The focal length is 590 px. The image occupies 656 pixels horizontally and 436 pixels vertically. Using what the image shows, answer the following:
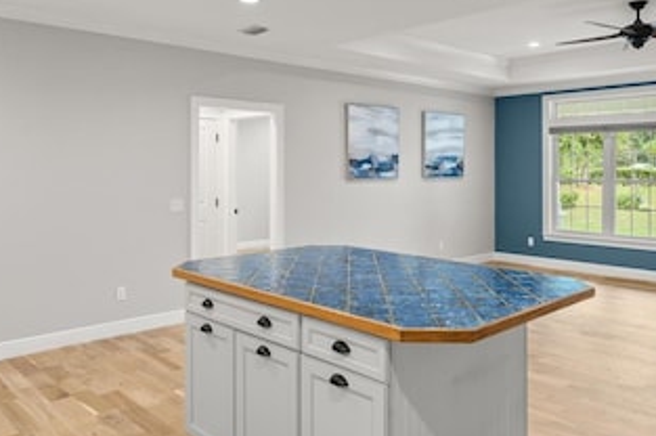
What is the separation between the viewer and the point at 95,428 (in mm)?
3276

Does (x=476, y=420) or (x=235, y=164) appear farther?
(x=235, y=164)

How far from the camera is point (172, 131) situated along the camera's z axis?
5.17 meters

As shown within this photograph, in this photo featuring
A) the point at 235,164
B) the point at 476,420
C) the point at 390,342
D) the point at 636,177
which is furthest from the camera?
the point at 235,164

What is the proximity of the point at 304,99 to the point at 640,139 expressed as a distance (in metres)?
4.30

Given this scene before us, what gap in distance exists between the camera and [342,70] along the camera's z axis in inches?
257

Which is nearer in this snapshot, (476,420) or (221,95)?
(476,420)

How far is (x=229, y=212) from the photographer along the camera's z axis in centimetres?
829

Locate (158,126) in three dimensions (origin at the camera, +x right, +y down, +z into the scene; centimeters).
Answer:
(-148, -81, 508)

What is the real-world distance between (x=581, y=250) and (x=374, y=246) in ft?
9.69

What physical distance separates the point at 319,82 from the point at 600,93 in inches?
150

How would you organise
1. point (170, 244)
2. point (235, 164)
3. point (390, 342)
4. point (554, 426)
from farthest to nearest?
point (235, 164) > point (170, 244) > point (554, 426) > point (390, 342)

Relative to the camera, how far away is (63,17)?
4.40 meters

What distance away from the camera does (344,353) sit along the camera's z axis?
2.11 metres

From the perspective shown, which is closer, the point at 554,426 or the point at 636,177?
the point at 554,426

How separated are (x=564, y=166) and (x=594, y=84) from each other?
3.93 ft

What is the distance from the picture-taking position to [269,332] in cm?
244

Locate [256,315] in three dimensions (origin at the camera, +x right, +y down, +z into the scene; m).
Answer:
(-0.30, 0.40, 2.50)

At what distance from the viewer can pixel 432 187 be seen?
7882 millimetres

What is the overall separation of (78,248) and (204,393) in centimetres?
236

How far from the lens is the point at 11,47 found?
167 inches

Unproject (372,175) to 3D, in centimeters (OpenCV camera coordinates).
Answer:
(53, -54, 702)

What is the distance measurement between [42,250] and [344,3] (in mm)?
2923
